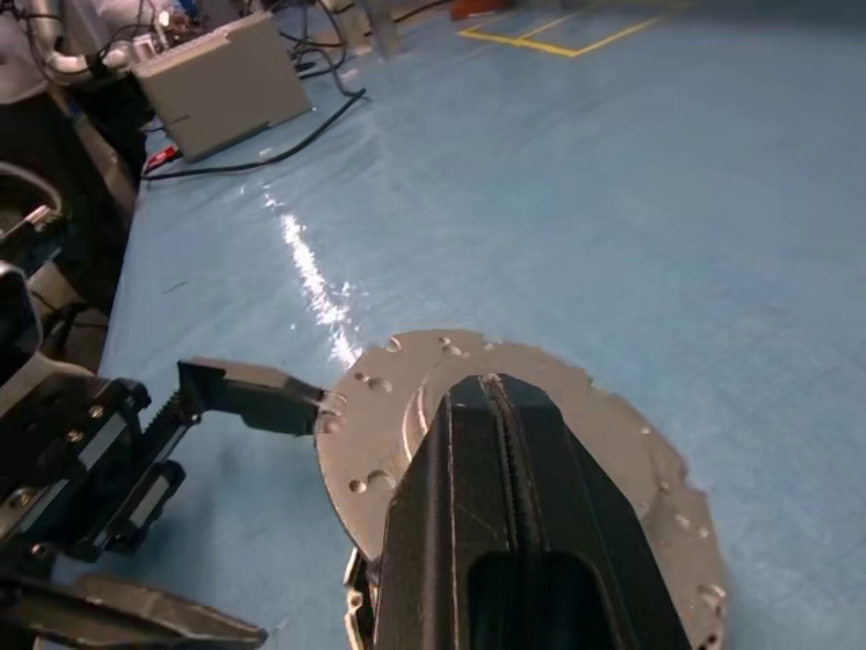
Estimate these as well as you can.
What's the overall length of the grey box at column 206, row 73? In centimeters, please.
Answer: It's about 15.1 cm long.
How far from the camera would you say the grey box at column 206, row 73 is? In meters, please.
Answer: Estimated at 0.556 m.
